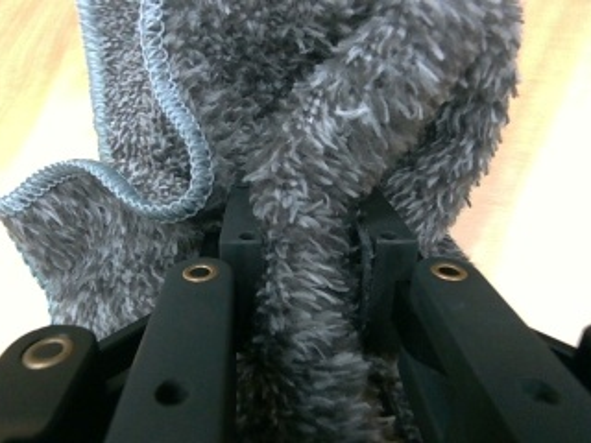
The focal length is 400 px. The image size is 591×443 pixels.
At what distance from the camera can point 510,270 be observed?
11.1 centimetres

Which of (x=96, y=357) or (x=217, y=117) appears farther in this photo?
(x=217, y=117)

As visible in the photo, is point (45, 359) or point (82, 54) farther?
point (82, 54)

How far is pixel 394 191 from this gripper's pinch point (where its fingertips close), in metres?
0.026

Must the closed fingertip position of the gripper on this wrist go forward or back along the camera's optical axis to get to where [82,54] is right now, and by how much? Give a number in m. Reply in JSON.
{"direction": "forward", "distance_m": 0.044}

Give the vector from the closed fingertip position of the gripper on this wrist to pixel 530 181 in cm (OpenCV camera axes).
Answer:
(6.4, -1.3, 0.7)

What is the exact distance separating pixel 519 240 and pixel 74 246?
0.120 meters

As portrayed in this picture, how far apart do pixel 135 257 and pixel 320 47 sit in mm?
68

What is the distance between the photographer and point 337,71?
0.088 meters

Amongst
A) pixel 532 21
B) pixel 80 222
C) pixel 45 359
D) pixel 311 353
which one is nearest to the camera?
pixel 45 359

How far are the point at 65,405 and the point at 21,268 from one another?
98 millimetres

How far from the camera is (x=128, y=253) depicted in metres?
0.100

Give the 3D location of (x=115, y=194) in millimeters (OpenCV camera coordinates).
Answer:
(-45, -7, 98)

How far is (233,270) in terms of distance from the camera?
0.264 feet

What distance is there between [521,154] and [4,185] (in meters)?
0.173

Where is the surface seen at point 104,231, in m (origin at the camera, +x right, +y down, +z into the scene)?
(-0.050, 0.003, 0.102)

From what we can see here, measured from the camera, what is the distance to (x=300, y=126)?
0.290 ft

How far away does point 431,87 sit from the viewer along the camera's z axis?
8.5cm

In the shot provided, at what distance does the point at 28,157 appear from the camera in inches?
5.56

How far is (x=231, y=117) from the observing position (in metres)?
0.097

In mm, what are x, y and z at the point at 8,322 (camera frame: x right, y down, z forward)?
(-91, 32, 121)

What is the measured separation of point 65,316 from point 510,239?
119 mm

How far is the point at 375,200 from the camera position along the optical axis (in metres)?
0.093

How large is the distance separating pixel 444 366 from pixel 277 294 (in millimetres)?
33

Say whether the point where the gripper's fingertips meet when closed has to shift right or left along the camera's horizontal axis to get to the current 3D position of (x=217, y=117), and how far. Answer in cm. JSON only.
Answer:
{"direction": "left", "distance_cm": 2.3}

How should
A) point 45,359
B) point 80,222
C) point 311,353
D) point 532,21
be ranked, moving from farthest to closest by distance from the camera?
point 532,21 → point 80,222 → point 311,353 → point 45,359

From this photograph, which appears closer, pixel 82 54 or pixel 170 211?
pixel 170 211
